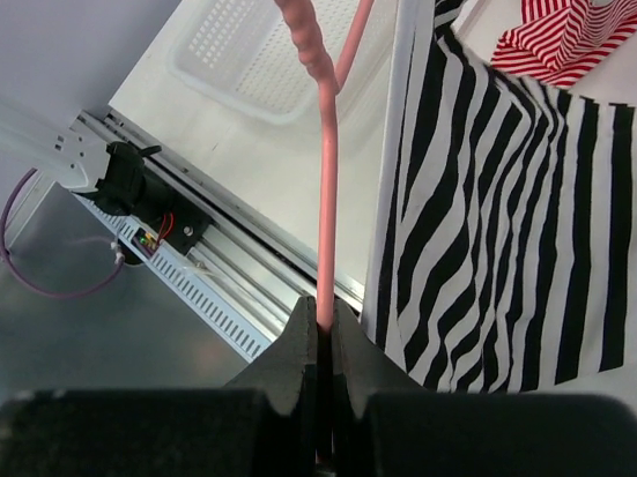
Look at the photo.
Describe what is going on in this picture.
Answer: A dark gripper is holding a pink, hanger-like object above a white work surface. Striped fabric lies to the right, and a pale plastic basket sits near the top. On the left, part of a robot arm is mounted beside metal rails, with some wiring showing.
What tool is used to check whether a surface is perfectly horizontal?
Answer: A spirit level.
what depth is the point at (x=125, y=57) at
In centimeters, please. Tell me briefly.
Answer: It's roughly 86.6 centimetres from the lens.
camera to the point at (x=587, y=200) longer than camera to the point at (x=226, y=168)?
Answer: No.
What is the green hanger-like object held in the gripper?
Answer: It's pink, not green.
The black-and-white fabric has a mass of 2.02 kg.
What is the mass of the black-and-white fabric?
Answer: The black-and-white fabric has a mass of 2.02 kg.
The point at (x=65, y=348): how much farther than the point at (x=570, y=215)? In centimeters, please. Tell me briefly.
Answer: I'd say 23.0 centimetres.
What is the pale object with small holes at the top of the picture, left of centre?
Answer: It is a translucent white plastic basket.
How far is the striped cloth at (x=521, y=250) from me, looking through this camera? In centimeters, please. Tell me briefly.
Answer: 48.3 centimetres, roughly.
